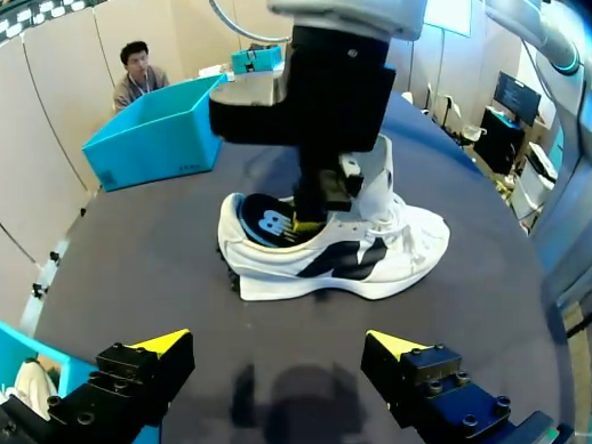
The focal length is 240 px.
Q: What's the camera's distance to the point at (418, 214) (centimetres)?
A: That's 28.0 centimetres.
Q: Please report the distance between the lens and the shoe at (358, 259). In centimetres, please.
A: Depth: 23.7 centimetres.
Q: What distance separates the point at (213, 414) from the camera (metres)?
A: The point at (213, 414) sits about 0.179 metres away.
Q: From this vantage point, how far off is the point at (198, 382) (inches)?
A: Maybe 8.0 inches.
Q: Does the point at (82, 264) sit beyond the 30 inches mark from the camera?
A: No
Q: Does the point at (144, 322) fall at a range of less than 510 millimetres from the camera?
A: Yes
